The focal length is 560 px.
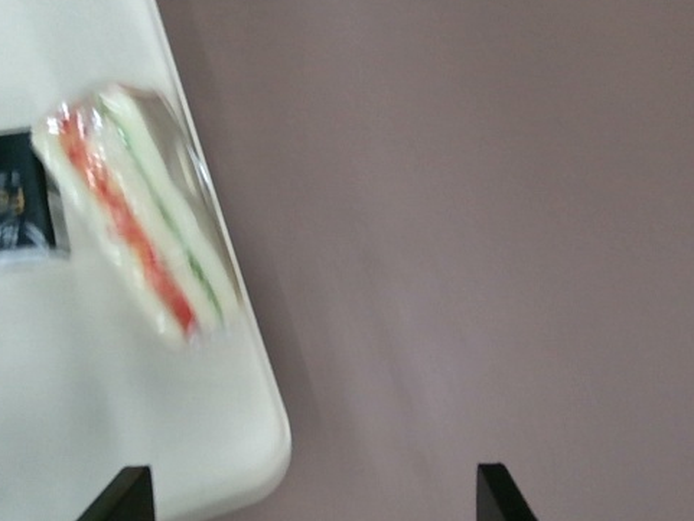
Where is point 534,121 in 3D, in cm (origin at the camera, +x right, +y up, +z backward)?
(12.4, 9.2, -36.9)

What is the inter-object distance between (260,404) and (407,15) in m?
0.267

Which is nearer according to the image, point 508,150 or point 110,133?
point 110,133

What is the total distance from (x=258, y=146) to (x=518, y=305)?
195mm

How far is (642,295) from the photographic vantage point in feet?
1.201

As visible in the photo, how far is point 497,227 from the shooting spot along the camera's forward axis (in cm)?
36.1

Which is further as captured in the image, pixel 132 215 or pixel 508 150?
pixel 508 150

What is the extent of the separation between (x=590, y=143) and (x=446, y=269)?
0.131m

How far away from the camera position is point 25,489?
0.321m

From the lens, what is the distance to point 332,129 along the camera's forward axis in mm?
358

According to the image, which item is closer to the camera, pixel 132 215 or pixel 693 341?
pixel 132 215

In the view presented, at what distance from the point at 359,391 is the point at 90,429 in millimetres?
162

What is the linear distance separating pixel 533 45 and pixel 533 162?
0.080 m

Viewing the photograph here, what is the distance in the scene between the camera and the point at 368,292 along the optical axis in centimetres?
35.1

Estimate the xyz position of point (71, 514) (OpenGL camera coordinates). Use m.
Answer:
(-0.162, -0.149, -0.321)

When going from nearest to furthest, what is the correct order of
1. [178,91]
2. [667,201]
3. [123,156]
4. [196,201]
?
1. [123,156]
2. [196,201]
3. [178,91]
4. [667,201]

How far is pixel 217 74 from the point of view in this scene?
13.94 inches

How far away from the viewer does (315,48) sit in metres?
0.361

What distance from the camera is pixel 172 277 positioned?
11.85 inches

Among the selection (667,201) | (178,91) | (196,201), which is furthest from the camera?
(667,201)

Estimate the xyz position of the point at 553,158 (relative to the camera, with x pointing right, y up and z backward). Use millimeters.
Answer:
(137, 68, -369)

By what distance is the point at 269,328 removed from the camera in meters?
0.344

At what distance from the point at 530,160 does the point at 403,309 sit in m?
0.130
